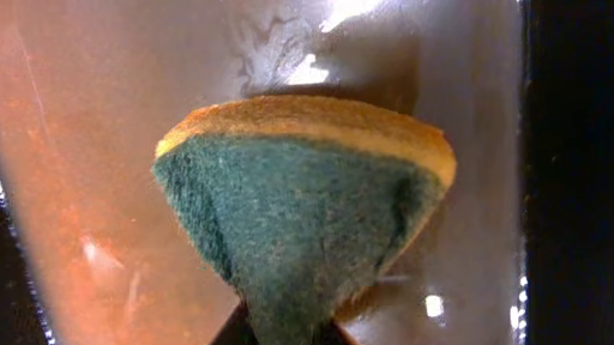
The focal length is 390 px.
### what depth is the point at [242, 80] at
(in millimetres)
112 millimetres

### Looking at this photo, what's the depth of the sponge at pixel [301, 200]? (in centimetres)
7.8 centimetres

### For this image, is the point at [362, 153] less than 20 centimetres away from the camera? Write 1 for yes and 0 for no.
1

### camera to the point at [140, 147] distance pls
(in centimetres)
12.2 centimetres

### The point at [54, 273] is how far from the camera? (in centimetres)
13.9 centimetres

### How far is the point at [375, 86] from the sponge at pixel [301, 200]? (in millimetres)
46 millimetres

